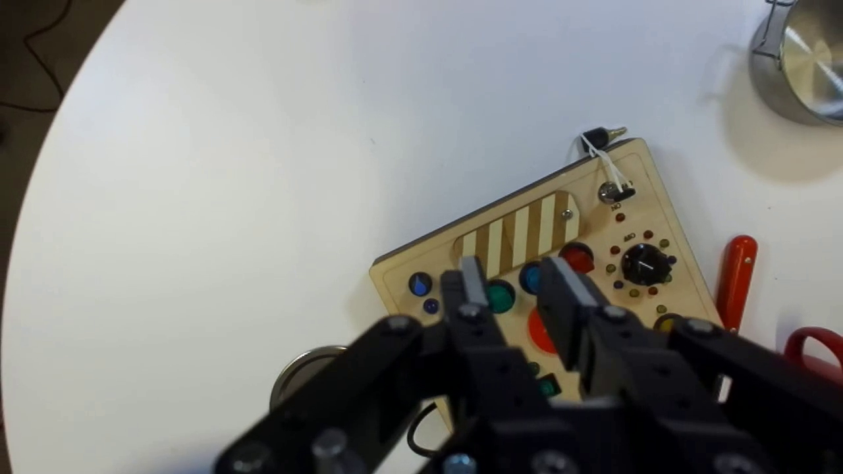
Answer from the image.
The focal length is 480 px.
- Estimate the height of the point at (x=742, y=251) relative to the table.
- Its height is 1.7 cm.
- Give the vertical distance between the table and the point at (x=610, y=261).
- It's 3.5 cm up.
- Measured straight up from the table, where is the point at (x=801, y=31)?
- Its height is 2.2 cm.
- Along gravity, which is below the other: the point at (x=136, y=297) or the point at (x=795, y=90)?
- The point at (x=136, y=297) is lower.
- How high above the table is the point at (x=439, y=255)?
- Its height is 3.2 cm.
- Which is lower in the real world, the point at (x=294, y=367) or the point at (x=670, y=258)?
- It's the point at (x=294, y=367).
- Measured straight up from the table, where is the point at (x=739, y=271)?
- Its height is 1.8 cm.
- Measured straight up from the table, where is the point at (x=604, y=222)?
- It's 3.3 cm up.
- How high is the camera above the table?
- The camera is at 33.7 cm.
